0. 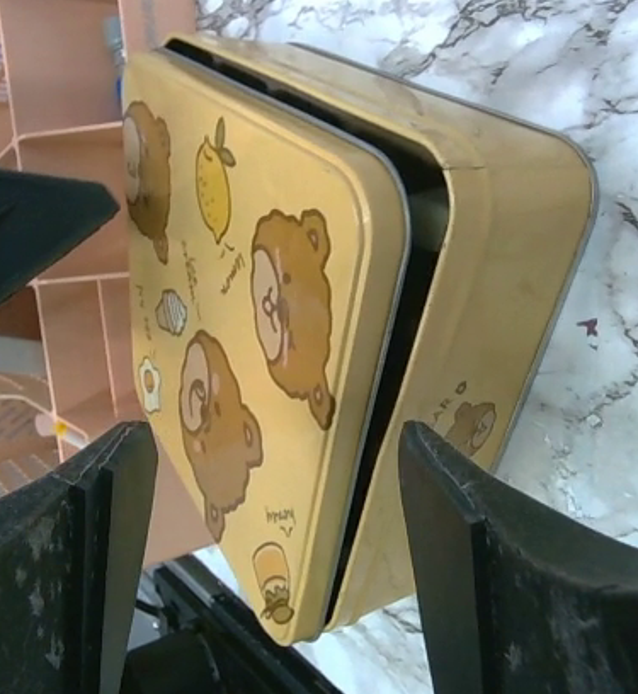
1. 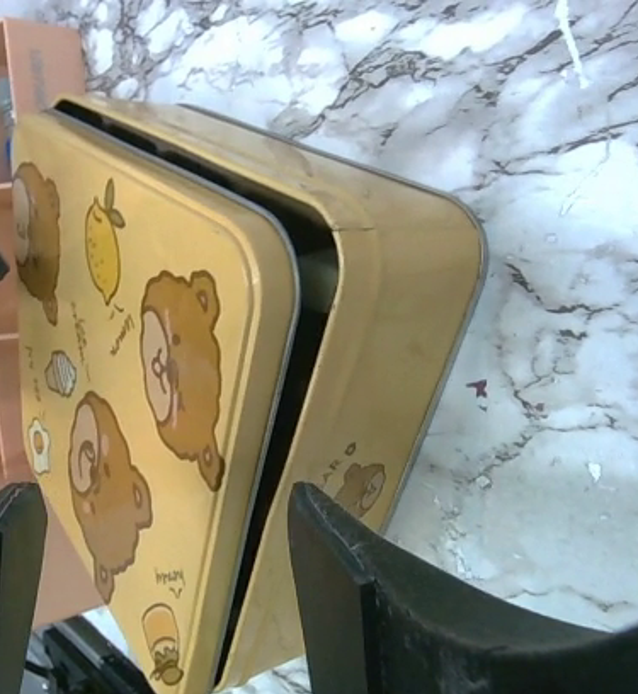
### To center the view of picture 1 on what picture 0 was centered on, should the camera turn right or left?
left

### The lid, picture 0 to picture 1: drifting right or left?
left

